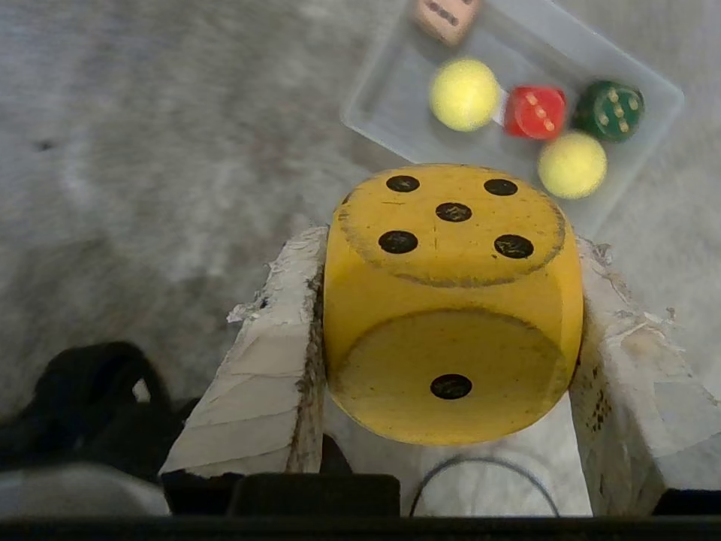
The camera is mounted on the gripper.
**What is the distance between the camera and the surface at (460,153)? Report lengths in cm.**
About 51.1 centimeters

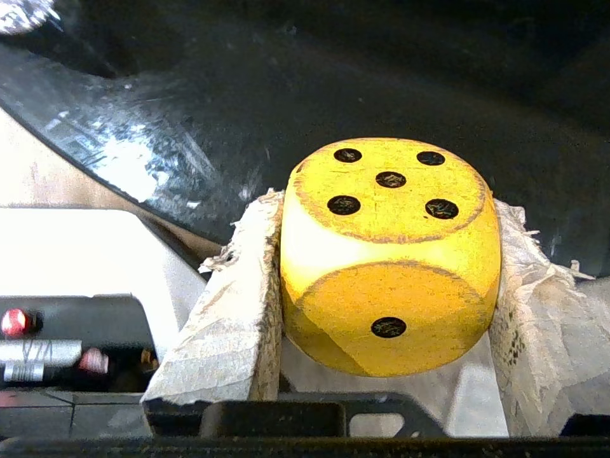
**What is the distance between the camera and the surface at (235,154)? Report lengths in cm.**
About 29.1 centimeters

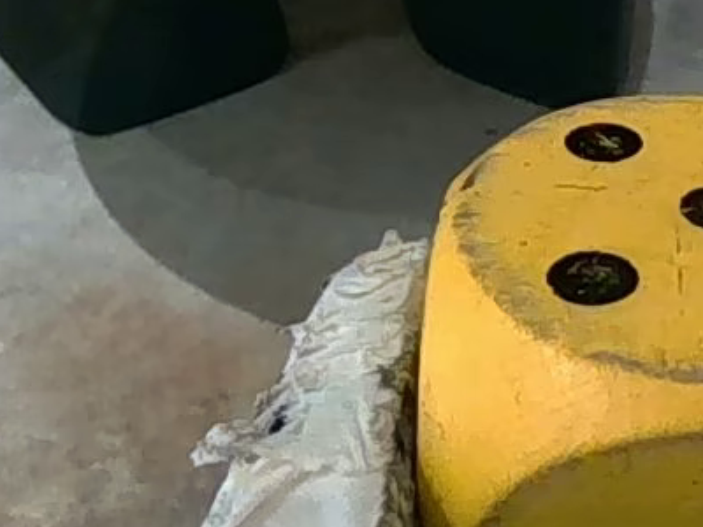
**What is the distance between the camera and the surface at (141,440)? Report lengths in cm.**
About 94.6 centimeters

